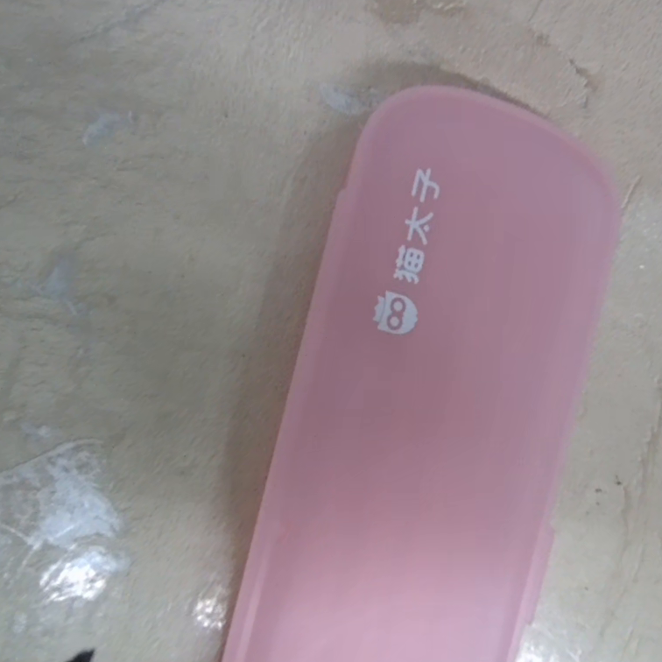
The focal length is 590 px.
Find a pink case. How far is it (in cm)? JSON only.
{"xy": [398, 546], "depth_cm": 14.5}
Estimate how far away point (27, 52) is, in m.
0.140
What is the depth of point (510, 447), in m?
0.150
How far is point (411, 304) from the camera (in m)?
0.143
